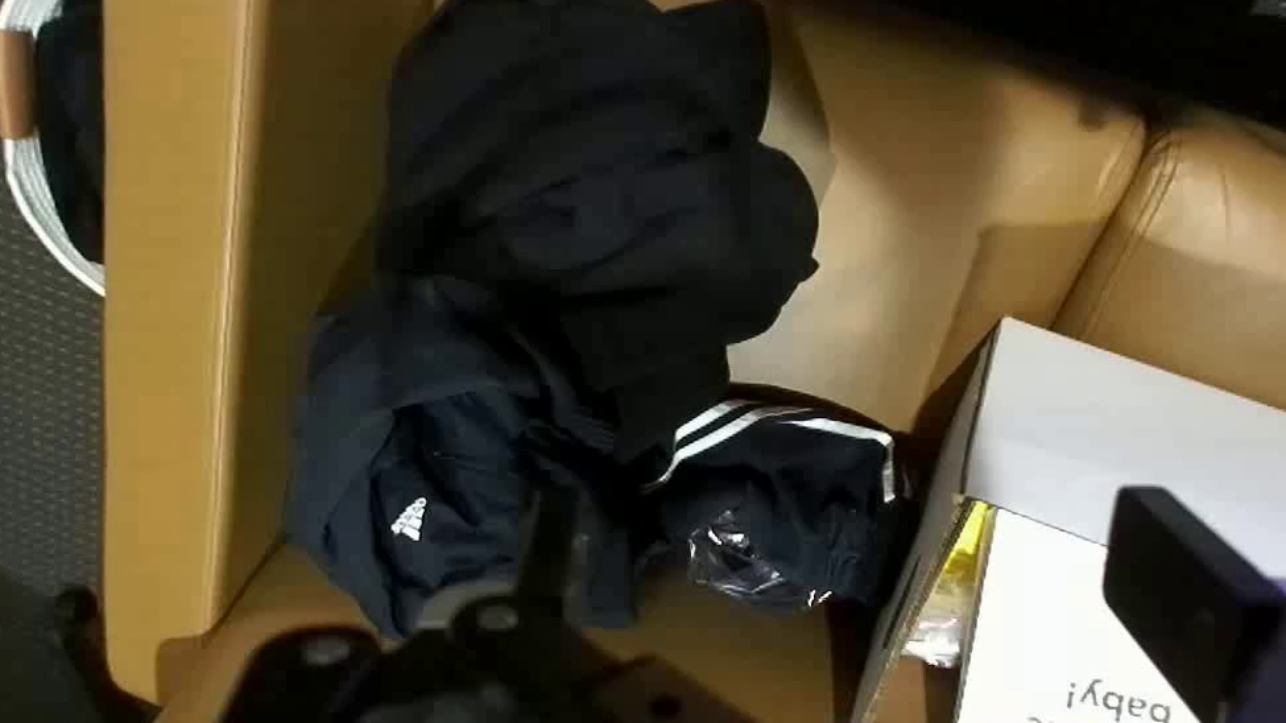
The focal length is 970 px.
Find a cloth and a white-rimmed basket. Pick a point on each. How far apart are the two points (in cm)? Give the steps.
Cloth: pixel (592, 188), depth: about 68.4 cm
White-rimmed basket: pixel (29, 7), depth: about 114.5 cm
Difference in the image plane: about 77.7 cm
Depth difference = 114.5 - 68.4 = 46.1 cm
Total distance = sqrt(difference in the image plane^2 + depth difference^2) = sqrt(77.7^2 + 46.1^2) = 90.3 cm
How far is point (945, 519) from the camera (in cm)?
68.6
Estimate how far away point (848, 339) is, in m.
0.855
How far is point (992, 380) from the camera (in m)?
0.759
